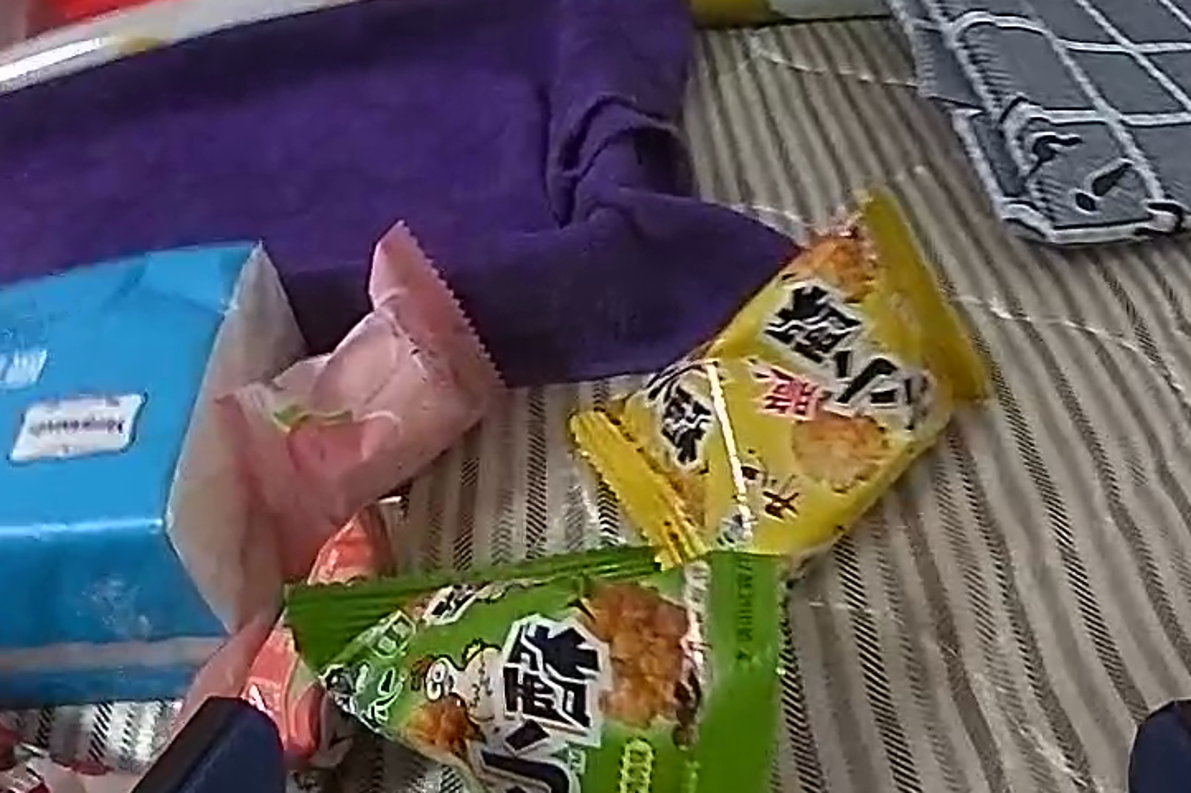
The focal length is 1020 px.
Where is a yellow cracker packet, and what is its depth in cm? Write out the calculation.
Position in the image: (757, 444)
Edge pixels: (638, 528), (945, 299)
Span in the image = sqrt((945 - 638)^2 + (528 - 299)^2) = 383 px
Real span: about 7.9 cm
Depth = focal length * real span / span in the image = 1020 * 7.9 / 383 = 21.0 cm
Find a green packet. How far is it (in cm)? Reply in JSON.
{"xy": [602, 698], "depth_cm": 13.1}
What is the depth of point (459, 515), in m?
0.221
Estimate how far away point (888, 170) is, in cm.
32.2
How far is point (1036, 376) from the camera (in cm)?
24.4
